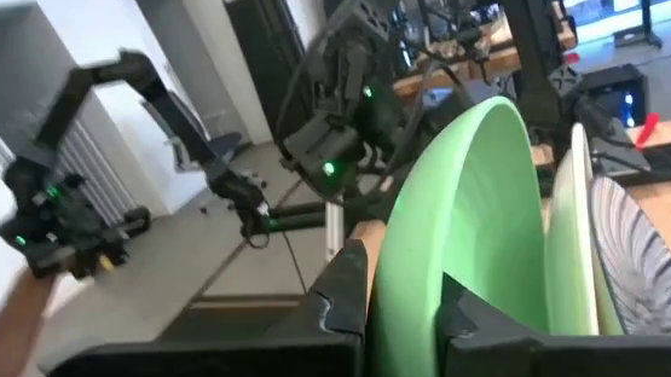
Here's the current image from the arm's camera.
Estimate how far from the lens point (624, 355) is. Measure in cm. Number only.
3.3

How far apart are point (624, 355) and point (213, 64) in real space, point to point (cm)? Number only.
470.6

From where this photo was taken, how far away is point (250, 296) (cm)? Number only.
212.9

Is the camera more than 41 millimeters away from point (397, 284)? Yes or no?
yes

